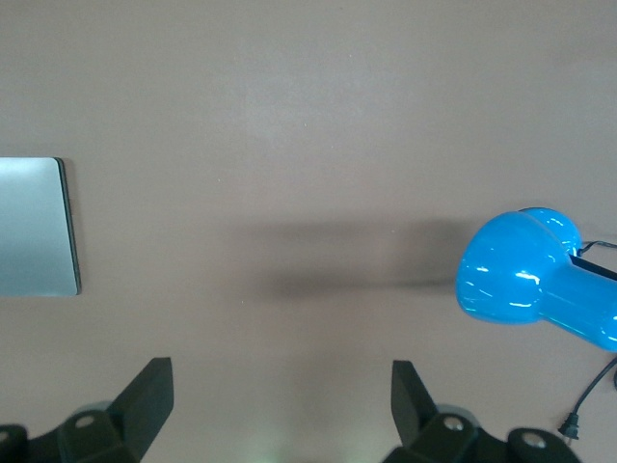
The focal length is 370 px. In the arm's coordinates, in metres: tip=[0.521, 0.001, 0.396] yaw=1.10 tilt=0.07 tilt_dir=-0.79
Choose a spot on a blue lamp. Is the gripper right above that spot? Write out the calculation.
Blue lamp: pixel (523, 274)
Where the gripper would land: (307, 223)
Gap right in the image ≈ 0.191 m
Gap up in the image ≈ -0.006 m
Image right, in the arm's axes = (cos(yaw), sin(yaw)) = (cos(1.10), sin(1.10)) = (0.454, 0.891)
Image up, in the arm's axes = (-sin(yaw), cos(yaw)) = (-0.891, 0.454)
Move = gap right × image right + gap up × image up = 0.191 × (0.454, 0.891) + (-0.006) × (-0.891, 0.454) = (0.092, 0.167) m
Target = tip + move = (0.521, 0.001) + (0.092, 0.167) = (0.613, 0.168) m
Distance to move = √(0.092² + 0.167²) = 0.191 m
Lined up (within 0.02 m)? 0.191 ≥ 0.02, so no
